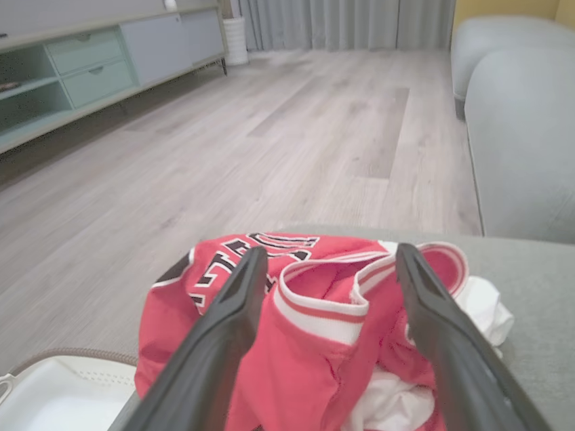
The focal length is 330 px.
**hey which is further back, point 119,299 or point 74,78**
point 74,78

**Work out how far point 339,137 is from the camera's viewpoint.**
about 152.2 cm

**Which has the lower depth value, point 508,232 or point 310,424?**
point 310,424

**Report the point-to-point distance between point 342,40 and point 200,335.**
about 380.5 cm

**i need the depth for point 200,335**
about 7.4 cm

